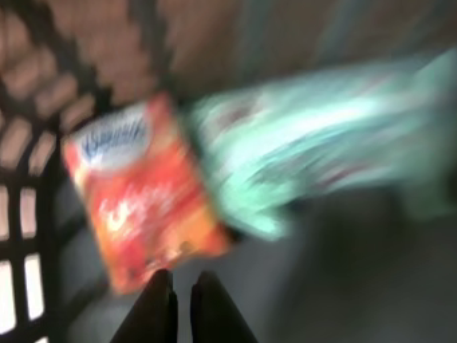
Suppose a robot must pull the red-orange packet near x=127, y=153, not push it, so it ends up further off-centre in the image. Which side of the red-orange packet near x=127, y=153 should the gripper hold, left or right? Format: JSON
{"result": "left"}
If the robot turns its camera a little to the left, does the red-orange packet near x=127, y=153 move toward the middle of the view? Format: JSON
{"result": "yes"}
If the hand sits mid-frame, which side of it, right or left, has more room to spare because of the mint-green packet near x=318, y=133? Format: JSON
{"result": "left"}
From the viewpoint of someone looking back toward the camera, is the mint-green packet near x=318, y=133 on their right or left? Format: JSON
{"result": "left"}
